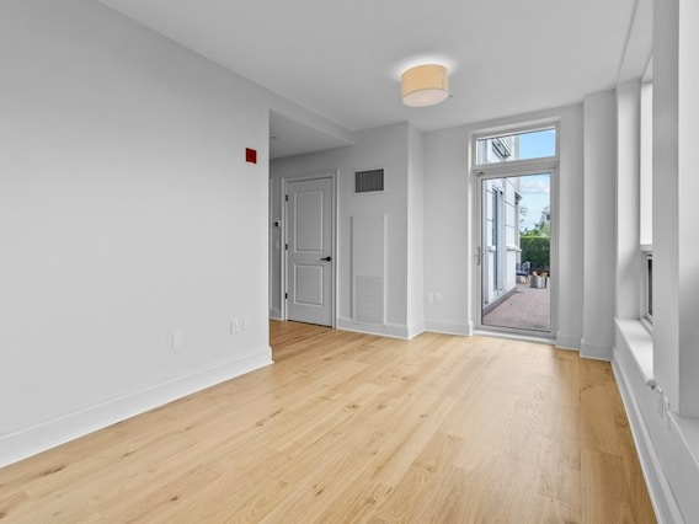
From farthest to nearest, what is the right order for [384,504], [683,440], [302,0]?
[302,0], [384,504], [683,440]

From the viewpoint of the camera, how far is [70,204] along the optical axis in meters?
2.13

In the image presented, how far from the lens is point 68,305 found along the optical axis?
2126 millimetres

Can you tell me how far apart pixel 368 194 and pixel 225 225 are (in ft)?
7.13

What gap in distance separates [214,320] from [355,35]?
2402 mm

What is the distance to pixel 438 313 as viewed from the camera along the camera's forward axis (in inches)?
190

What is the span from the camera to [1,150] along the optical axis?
1.86 meters

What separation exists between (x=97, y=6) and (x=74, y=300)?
1782 mm

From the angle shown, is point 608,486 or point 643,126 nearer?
point 608,486

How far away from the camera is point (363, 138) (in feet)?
15.7

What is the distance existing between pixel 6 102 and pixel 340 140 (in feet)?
10.7

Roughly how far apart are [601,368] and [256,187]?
139 inches

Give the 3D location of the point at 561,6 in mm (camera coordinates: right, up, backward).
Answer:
(1333, 1606, -2356)

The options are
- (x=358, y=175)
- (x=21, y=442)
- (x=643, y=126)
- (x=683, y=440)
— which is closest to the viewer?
(x=683, y=440)

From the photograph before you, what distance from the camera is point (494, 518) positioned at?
1507 mm

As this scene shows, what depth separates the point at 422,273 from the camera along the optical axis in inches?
193

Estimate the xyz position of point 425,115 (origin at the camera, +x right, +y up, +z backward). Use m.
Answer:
(0.86, 1.68, -4.25)

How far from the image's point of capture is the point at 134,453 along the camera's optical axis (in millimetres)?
1982

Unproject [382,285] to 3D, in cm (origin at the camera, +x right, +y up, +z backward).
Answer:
(41, -30, -467)

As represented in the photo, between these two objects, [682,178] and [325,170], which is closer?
[682,178]

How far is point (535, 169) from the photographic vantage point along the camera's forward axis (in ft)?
14.2

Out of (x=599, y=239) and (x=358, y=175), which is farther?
(x=358, y=175)

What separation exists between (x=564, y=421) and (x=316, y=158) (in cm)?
414
